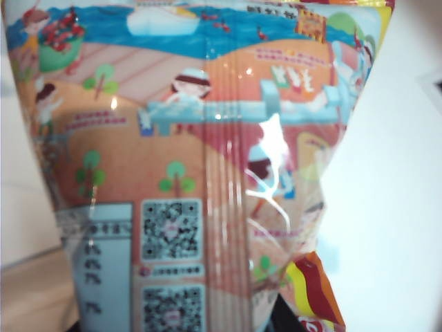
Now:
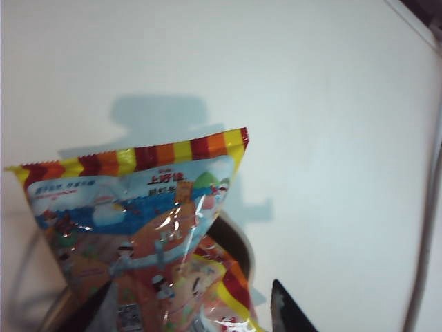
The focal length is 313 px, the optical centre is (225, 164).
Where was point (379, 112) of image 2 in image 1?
[401, 212]
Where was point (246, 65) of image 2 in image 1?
hidden
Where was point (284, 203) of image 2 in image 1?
hidden
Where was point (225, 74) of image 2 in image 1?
hidden
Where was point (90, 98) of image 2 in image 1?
hidden
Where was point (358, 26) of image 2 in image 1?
[401, 119]
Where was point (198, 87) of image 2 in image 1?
hidden
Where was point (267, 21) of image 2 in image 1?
hidden
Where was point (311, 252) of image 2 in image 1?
out of view
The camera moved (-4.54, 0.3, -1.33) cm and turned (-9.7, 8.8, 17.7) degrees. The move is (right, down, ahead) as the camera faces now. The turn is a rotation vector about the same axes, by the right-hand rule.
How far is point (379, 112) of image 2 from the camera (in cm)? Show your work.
Match in image 1: (401, 212)
Lens distortion: small
Corrected for the turn = (401, 212) rotated by (9.7, -8.8, -17.7) degrees = (341, 113)
Disparity in x = 341 - 379 = -38 px
Pixels from centre = 341 - 225 = 116 px
Depth = (focal length · move right - pixels from centre · move ahead) / disparity = (313 · (-4.54) - 116 · (-1.33)) / (-38) = (-1421.02 - (-154.28)) / (-38) = -1266.74 / (-38) = 33.3 cm
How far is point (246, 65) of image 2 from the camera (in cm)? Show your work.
Match in image 1: hidden, so can't triangulate
Depth ≈ 32.6 cm
